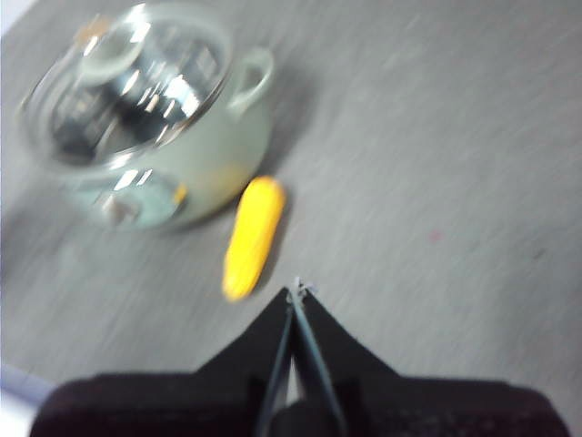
[request] So how far away from us is the spot at (555, 260) in this picture?
[reply] ~0.359 meters
[request] Camera-to-spot at (361, 218) range?
[reply] ~0.429 meters
[request] What depth does the camera see the spot at (65, 372) at?
[reply] ~0.425 meters
